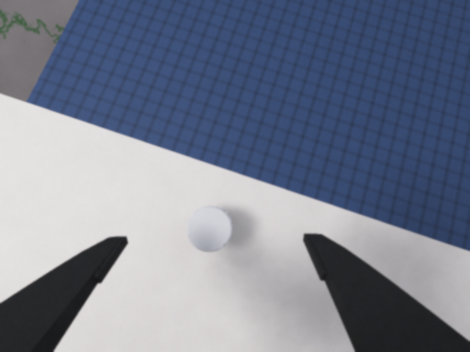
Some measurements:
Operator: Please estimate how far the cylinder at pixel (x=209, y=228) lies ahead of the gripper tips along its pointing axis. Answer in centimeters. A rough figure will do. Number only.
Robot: 4
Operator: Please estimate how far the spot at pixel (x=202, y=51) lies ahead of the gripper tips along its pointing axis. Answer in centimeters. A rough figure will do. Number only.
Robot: 15
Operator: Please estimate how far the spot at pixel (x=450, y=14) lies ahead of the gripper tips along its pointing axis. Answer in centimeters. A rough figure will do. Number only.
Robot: 18
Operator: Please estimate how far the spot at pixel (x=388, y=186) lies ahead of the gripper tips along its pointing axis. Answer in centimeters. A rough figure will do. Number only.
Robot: 9
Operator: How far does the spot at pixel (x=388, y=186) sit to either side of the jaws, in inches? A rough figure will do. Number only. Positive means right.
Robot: 6
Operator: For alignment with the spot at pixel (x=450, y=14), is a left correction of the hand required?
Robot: no
